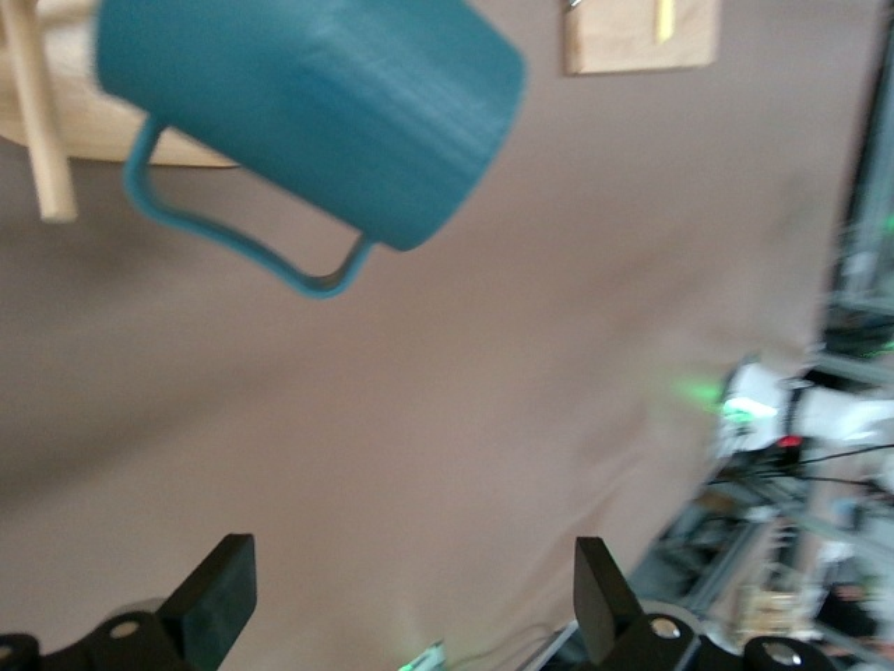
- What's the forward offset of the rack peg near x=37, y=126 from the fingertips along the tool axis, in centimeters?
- roughly 13.0 cm
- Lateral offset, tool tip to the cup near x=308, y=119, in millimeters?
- 28 mm left
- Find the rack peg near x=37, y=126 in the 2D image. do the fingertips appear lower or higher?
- lower
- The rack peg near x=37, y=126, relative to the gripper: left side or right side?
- left
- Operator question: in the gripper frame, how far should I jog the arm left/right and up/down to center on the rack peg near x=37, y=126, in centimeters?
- 20.6 cm left, 16.4 cm up
